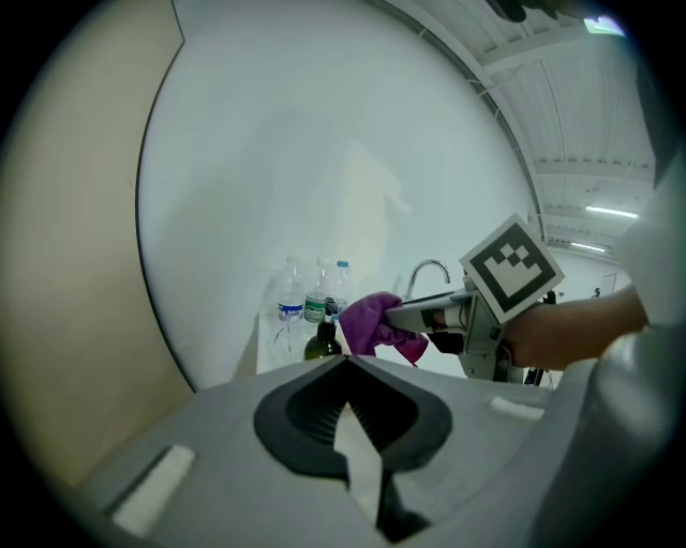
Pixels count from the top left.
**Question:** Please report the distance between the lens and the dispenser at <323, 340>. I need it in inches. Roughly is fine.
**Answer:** 9 inches.

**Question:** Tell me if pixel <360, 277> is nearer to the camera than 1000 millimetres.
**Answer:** Yes.

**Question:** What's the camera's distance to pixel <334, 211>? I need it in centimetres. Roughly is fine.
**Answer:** 48 centimetres.

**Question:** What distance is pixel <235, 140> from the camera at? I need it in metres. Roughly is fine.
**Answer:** 0.32 metres.

